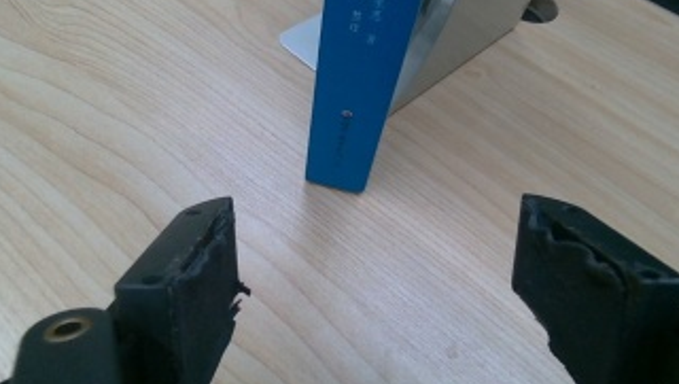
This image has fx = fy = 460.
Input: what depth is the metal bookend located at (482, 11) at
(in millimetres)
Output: 240 millimeters
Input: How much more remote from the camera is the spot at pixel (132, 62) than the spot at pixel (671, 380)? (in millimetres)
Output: 172 millimeters
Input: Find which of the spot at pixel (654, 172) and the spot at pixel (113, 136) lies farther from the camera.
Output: the spot at pixel (654, 172)
